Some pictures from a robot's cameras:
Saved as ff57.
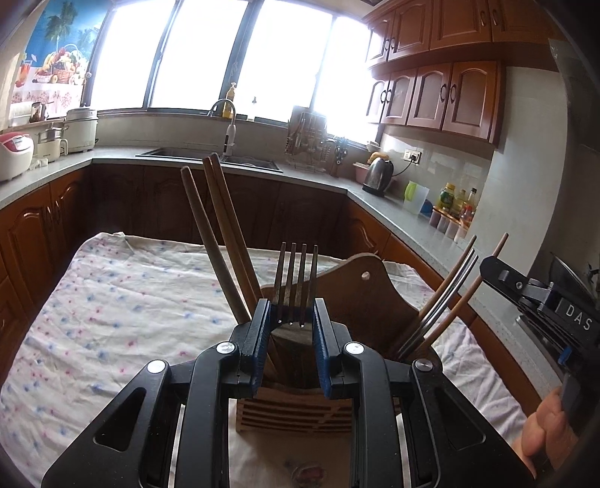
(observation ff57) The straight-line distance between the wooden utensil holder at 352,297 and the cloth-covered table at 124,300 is 31.0 centimetres.
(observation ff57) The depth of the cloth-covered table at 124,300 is 27.1 centimetres.
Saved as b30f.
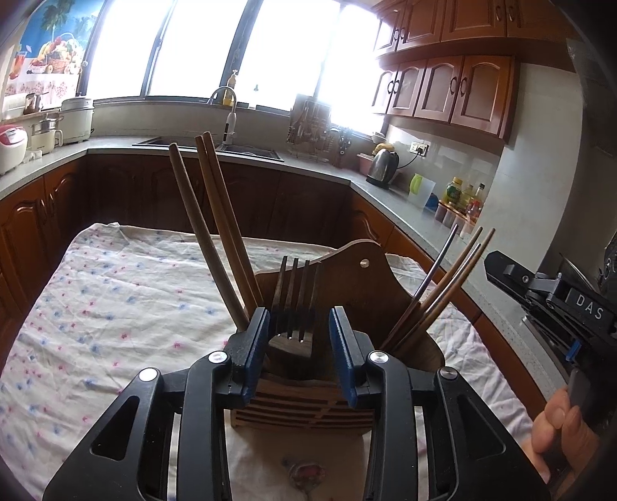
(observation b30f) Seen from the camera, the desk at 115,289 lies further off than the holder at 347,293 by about 10.0 centimetres.
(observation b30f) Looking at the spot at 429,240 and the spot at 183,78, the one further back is the spot at 183,78.
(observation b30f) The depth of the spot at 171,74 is 122.4 centimetres.
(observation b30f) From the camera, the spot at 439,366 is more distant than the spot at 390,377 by 6.9 centimetres.
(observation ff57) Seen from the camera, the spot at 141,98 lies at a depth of 129.1 centimetres.
